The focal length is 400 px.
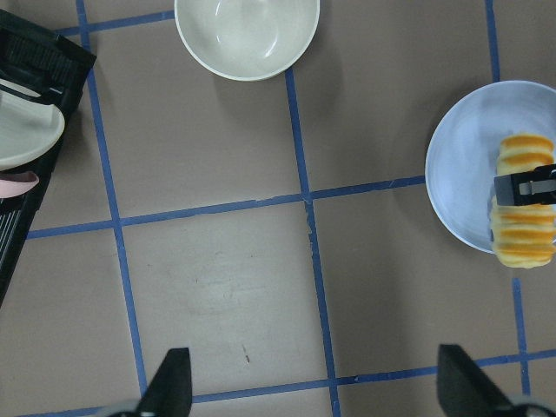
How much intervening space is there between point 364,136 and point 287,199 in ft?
0.392

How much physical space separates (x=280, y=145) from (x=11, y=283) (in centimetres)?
38.4

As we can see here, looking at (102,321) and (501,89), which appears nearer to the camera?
(501,89)

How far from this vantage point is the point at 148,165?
49.7 centimetres

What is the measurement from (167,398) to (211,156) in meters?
0.399

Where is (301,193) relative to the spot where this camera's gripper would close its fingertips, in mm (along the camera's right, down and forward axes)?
(14, -78, 333)

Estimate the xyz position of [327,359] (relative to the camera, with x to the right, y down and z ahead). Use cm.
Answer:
(6.0, 18.8, 50.8)

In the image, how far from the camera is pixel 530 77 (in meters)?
0.478

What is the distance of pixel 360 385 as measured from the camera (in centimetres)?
51.0

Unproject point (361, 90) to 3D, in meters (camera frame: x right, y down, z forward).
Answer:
(0.098, -0.143, 0.483)

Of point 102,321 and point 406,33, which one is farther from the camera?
point 102,321

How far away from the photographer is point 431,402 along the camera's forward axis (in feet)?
1.668

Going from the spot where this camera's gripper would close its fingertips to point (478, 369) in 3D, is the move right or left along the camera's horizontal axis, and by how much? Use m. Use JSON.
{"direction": "right", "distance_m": 0.049}

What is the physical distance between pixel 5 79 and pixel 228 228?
301mm

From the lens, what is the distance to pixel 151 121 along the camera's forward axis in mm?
492

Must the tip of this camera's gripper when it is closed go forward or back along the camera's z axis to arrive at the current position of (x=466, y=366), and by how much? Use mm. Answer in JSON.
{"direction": "back", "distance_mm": 33}

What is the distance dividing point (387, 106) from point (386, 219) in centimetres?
13.6

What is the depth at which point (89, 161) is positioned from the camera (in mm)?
498

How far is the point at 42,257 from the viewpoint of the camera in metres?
0.509

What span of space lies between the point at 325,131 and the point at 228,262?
0.201 meters

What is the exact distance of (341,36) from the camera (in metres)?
0.479

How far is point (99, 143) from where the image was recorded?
0.496 metres

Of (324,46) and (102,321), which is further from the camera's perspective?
(102,321)

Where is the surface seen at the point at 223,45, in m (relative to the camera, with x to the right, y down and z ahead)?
(-0.066, -0.192, 0.471)

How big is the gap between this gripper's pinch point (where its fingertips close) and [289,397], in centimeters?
39.7
